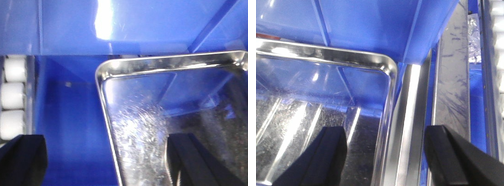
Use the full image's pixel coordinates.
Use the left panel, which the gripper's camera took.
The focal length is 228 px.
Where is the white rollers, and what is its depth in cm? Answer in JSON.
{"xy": [13, 96], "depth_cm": 28.3}
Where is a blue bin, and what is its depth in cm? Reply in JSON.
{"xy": [72, 120], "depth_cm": 81.1}
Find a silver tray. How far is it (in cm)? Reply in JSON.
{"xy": [169, 61], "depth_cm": 31.6}
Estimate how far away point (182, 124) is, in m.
0.303
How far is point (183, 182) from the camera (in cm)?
8.7
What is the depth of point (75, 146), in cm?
76.6
